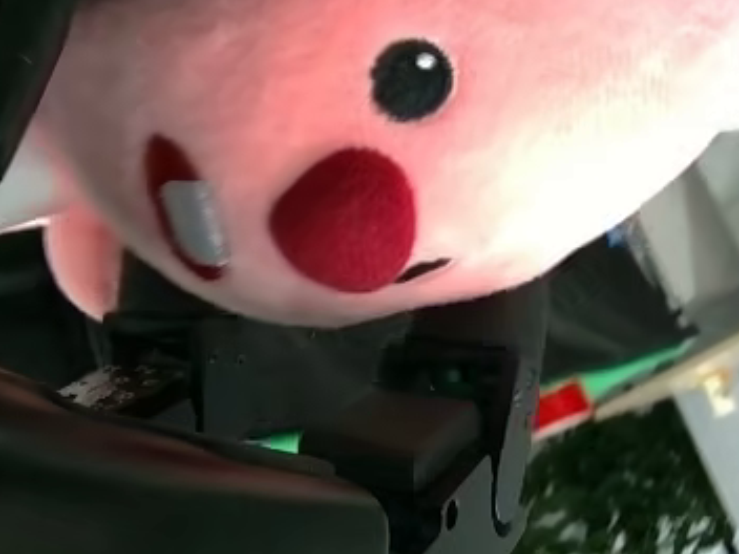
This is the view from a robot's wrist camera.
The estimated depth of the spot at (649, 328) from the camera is 1059 millimeters.
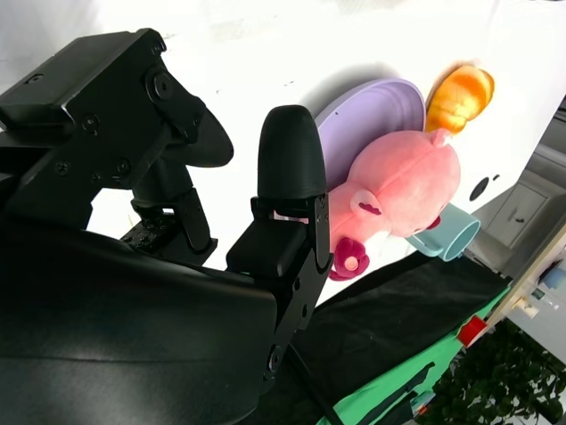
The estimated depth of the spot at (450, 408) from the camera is 4097 millimeters.
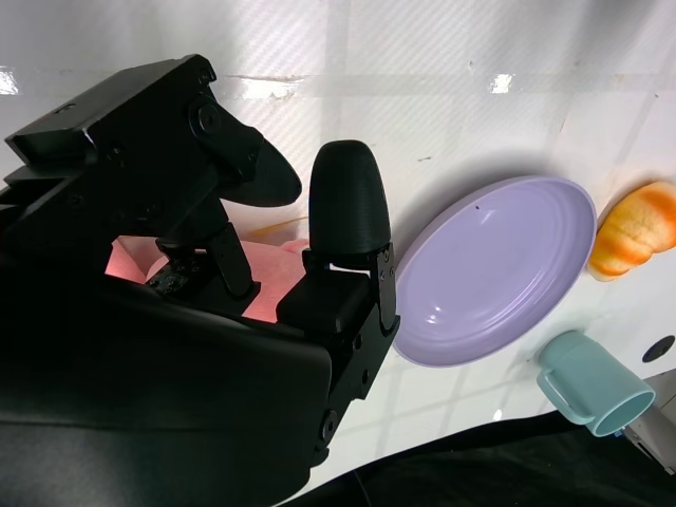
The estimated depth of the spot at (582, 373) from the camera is 451 millimeters.
